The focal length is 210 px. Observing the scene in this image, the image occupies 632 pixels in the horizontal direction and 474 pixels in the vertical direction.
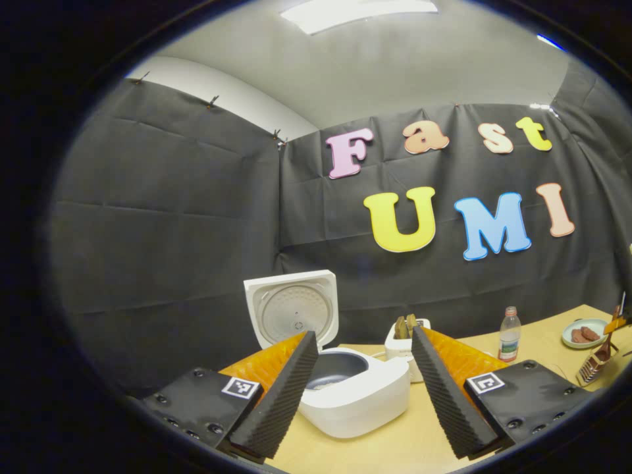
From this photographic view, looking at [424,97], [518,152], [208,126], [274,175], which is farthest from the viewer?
[424,97]

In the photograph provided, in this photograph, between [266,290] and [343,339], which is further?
[343,339]

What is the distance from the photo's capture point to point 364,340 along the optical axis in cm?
94.2

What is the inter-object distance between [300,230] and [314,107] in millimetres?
2344

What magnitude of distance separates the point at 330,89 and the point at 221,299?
2732 mm

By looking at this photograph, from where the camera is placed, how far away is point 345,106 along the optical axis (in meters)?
2.344

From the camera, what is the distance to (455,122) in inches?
31.03

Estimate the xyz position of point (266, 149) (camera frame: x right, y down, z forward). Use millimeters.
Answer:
(-374, -681, 1333)

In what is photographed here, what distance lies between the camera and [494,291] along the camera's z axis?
2.057ft

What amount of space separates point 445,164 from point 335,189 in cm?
60.7

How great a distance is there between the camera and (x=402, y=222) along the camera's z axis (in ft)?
2.984

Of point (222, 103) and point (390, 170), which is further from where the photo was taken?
point (222, 103)

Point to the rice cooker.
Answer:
(357, 388)

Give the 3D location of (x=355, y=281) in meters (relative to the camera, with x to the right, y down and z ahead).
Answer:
(0.190, 0.248, 0.994)

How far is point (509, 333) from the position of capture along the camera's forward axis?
0.299 m

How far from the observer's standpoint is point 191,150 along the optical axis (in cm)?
84.9

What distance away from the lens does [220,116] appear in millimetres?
997

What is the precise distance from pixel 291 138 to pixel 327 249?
109.6 centimetres
